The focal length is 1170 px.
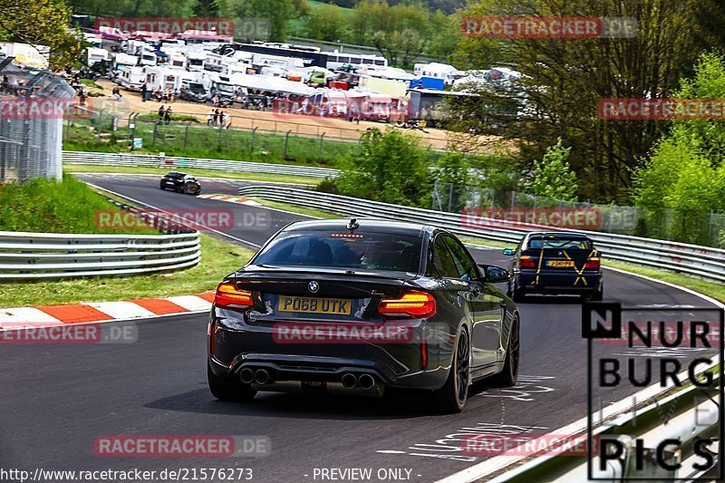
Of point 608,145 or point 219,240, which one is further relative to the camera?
point 608,145

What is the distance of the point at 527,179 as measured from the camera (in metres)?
51.9

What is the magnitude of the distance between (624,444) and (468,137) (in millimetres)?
52665

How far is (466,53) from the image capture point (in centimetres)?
5606

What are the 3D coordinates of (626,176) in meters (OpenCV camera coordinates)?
(12.37, -3.06, 54.72)

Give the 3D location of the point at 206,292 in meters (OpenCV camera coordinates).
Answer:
(-2.71, 0.88, 20.22)

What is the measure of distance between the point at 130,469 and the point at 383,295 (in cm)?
253

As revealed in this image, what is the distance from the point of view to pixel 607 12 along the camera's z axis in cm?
5275

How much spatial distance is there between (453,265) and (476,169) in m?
44.0

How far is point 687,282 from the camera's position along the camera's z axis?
100 feet

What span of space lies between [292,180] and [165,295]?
56579 mm

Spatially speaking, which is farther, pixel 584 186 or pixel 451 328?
pixel 584 186

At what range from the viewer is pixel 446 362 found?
8.36 metres

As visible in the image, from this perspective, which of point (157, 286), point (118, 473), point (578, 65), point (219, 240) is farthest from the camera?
point (578, 65)

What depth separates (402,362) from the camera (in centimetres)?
812

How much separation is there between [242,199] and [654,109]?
764 inches

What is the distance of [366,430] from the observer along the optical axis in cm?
768

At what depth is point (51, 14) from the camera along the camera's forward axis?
24719mm

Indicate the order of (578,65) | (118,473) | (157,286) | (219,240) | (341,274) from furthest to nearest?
(578,65)
(219,240)
(157,286)
(341,274)
(118,473)

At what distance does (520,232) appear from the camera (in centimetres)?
4212

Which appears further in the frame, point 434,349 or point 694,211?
point 694,211

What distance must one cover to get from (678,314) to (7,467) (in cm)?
1516

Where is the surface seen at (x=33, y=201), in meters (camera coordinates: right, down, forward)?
(-6.23, -0.75, 22.08)
